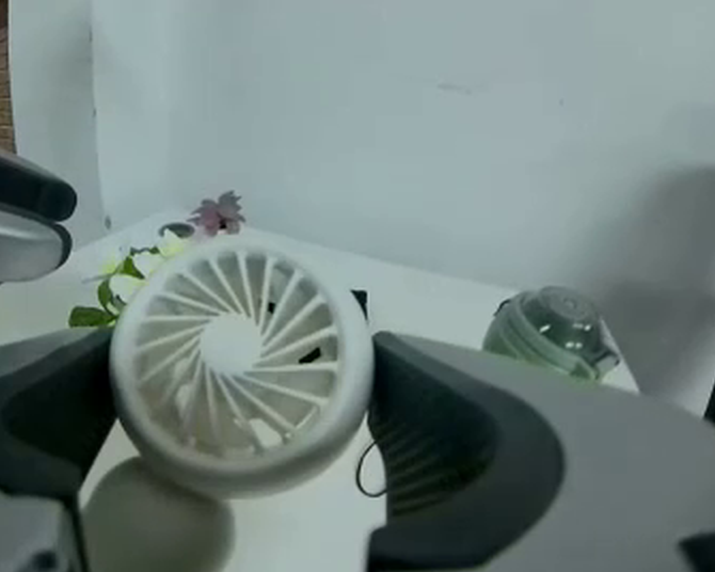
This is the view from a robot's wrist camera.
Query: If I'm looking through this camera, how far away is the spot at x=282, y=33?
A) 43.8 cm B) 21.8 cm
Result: A) 43.8 cm
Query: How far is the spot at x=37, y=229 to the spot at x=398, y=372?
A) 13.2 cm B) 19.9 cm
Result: A) 13.2 cm
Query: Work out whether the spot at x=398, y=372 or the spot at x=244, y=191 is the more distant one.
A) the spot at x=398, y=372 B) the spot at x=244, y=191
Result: B) the spot at x=244, y=191
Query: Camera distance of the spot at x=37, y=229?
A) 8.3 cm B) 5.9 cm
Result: A) 8.3 cm
